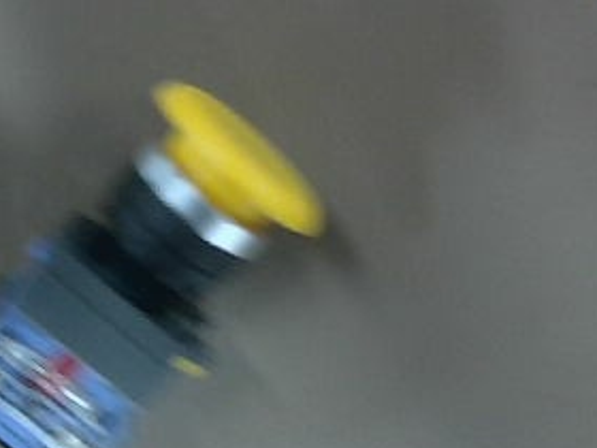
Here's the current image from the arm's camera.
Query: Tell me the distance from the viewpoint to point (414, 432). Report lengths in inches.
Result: approximately 9.3 inches
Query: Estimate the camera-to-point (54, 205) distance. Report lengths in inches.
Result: approximately 8.5 inches
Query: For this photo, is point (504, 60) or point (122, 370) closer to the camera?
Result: point (122, 370)
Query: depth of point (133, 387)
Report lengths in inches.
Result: approximately 7.5 inches
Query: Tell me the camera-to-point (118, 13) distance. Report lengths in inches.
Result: approximately 8.2 inches
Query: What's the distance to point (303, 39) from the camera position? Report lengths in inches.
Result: approximately 8.4 inches
